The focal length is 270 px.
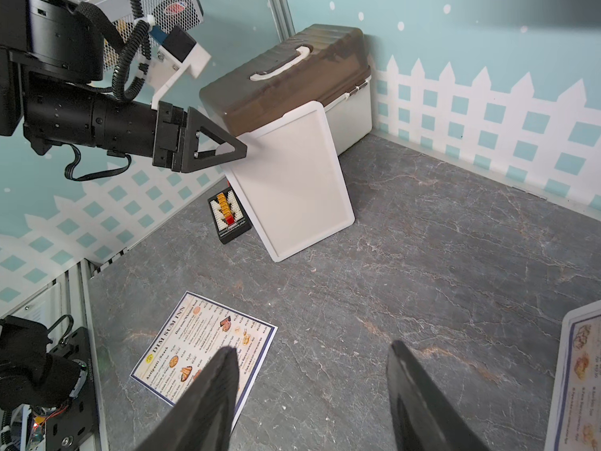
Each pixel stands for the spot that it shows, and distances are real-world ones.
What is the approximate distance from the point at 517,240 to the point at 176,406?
0.48 m

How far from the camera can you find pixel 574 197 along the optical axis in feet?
1.39

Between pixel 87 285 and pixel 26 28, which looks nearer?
pixel 26 28

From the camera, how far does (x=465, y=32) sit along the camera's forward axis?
1.329 feet

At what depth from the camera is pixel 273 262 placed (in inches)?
19.86

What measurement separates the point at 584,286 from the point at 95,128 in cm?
60.3

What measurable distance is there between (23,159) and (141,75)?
432mm

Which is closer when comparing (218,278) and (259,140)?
(259,140)

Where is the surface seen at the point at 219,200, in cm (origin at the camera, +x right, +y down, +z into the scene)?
(-18.9, -5.7, 63.1)

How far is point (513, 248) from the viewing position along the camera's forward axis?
38.9cm

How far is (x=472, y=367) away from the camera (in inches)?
12.70

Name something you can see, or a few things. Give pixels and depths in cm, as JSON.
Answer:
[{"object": "menus", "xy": [205, 347], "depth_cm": 44.2}, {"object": "thin white narrow rack", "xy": [296, 181], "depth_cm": 42.3}]

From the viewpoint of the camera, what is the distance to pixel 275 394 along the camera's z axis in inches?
14.64

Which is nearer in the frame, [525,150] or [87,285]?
[525,150]

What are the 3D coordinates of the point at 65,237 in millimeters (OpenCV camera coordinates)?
(-541, 24, 634)

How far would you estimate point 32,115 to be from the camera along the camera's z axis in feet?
0.85

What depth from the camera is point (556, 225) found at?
1.278 feet

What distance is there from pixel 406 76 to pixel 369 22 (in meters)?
0.12
